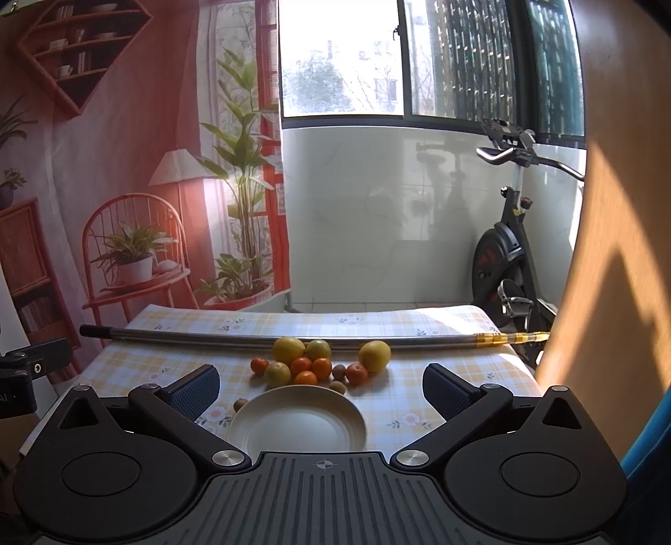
### What depth does the camera see the printed backdrop at (126, 189) at? No need to be exact. Don't use digits.
thirty-five inches

### Answer this for the image: the point at (354, 55) closer to the camera than the long metal pole at (421, 342)? (Y/N)
N

### Depth estimate for the empty white plate at (297, 421), please. No need to be exact. Don't use digits.
seventeen inches

### please estimate depth for the point at (409, 258)
No need to be exact. Don't use digits.
sixty-five inches

### delta depth the point at (290, 48) vs the exercise bike at (510, 260)? No need to be exact. Don't use digits.
eight inches

### hey which is further back, the point at (457, 125) or the point at (555, 219)
the point at (457, 125)

### How far is the point at (516, 227) away from the printed backdrop at (126, 189)? No need to be exact. Don't use digits.
fifty-eight inches

### camera to the point at (545, 319) longer than camera to the point at (516, 227)? (Y/N)
N

